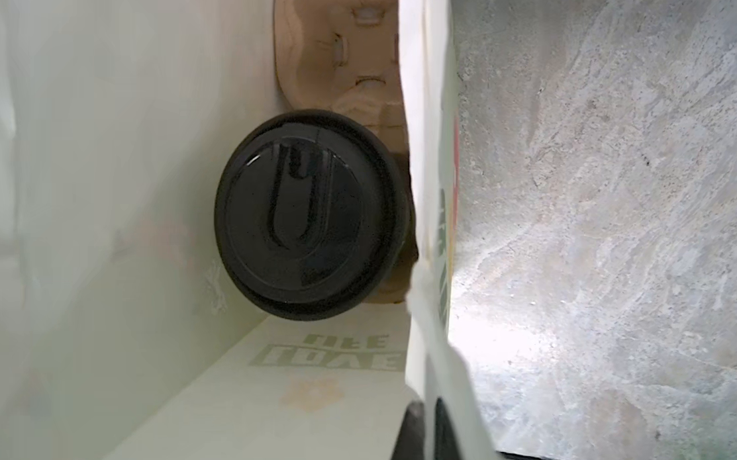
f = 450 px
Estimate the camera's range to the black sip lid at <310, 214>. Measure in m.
Close to 0.205 m.
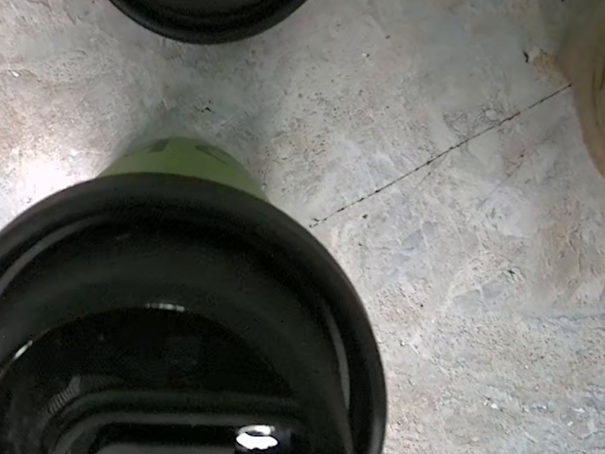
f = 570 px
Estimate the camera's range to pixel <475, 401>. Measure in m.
Close to 0.256 m.
